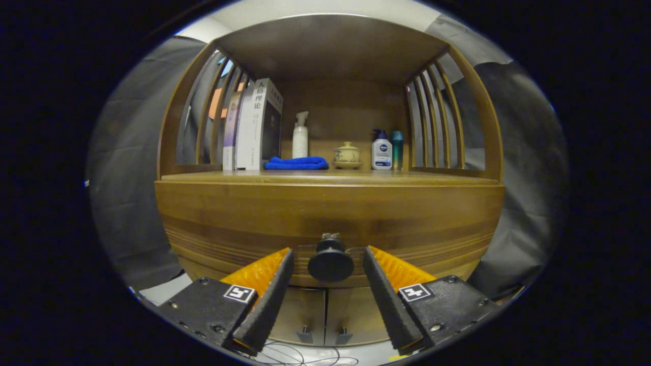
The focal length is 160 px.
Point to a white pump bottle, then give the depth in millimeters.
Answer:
(381, 151), 452 millimeters

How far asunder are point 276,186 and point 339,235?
79 mm

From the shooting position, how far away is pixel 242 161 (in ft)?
1.095

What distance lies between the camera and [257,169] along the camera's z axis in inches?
13.04

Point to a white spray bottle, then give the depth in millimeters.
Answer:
[300,136], 440 millimeters

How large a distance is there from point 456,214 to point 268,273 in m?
0.205

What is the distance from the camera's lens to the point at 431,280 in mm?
70

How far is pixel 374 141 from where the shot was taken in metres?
0.480

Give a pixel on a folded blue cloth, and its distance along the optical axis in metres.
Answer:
[298,163], 0.353 metres

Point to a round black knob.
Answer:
(330,263)

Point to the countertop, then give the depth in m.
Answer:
[325, 177], 0.157 m

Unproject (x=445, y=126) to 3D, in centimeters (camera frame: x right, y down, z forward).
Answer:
(26.1, -15.2, 27.6)

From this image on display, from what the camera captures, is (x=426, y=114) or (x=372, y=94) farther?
(x=372, y=94)

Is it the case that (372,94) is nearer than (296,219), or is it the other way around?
(296,219)

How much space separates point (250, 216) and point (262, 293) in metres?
0.096

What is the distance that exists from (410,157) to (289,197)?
1.480ft

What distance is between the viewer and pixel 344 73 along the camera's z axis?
41.0 cm

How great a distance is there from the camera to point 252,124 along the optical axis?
1.039 feet

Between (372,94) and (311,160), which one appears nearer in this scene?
(311,160)

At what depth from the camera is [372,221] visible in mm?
149

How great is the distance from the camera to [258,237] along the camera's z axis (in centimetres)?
15.1

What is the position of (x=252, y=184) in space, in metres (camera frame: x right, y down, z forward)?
(-0.075, -0.001, 0.145)

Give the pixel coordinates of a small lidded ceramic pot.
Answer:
[347, 154]
